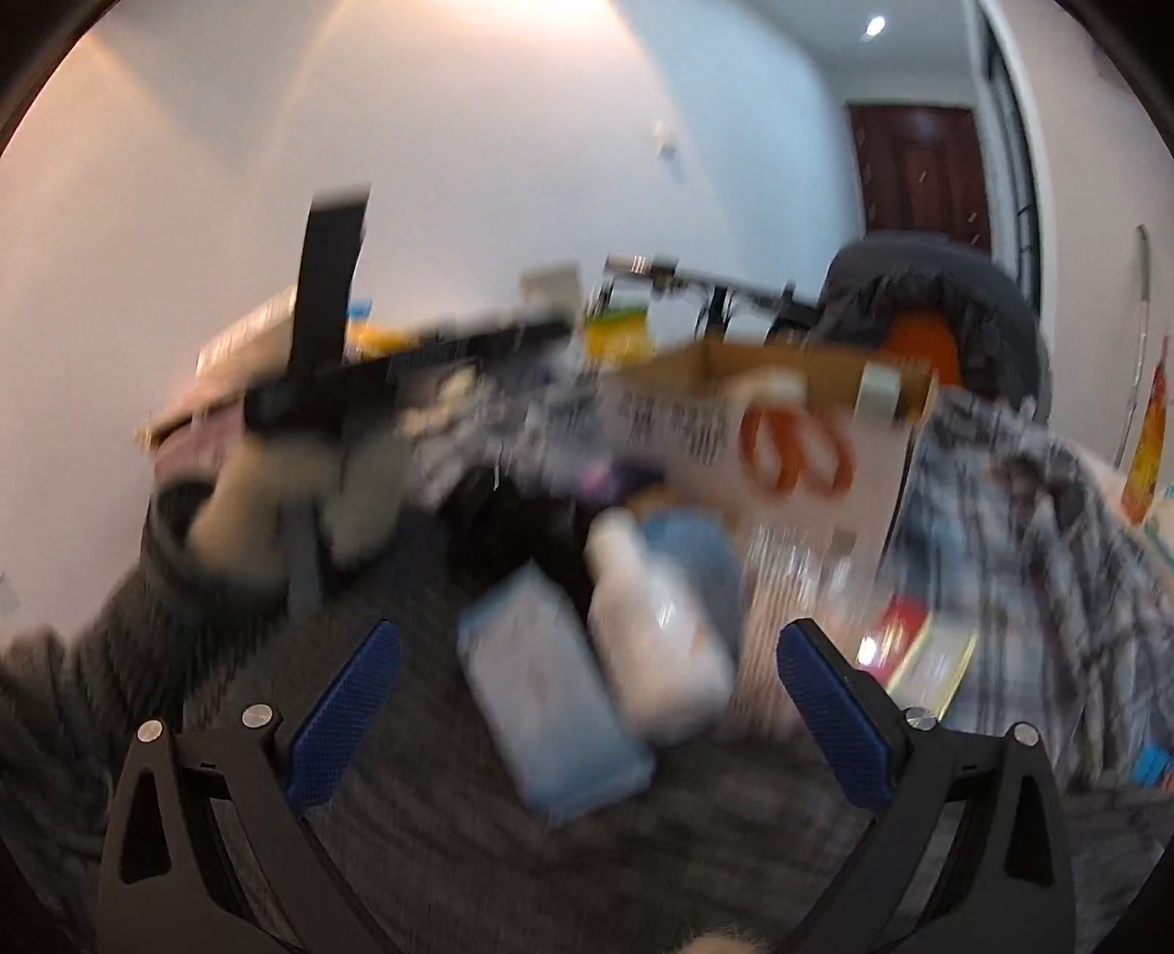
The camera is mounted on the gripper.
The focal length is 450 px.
Query: At the same range, which of the cardboard box at (813, 468) or the white bottle at (670, 674) would return fewer points to a depth camera?
[A] the cardboard box
[B] the white bottle
Result: B
Query: Suppose the cardboard box at (813, 468) gets the label 'smaller item' and the white bottle at (670, 674) gets 'larger item'. Is that labeling mistaken?
[A] no
[B] yes
Result: B
Query: If the robot shifts sideways to the camera's left, does it go away from or toward the cardboard box at (813, 468)?
[A] away from
[B] toward
Result: A
Query: If the photo were mistakenly rotated 180 degrees and then flipped top-to-bottom, which side of centre would the cardboard box at (813, 468) be on, left or right?
[A] right
[B] left
Result: B
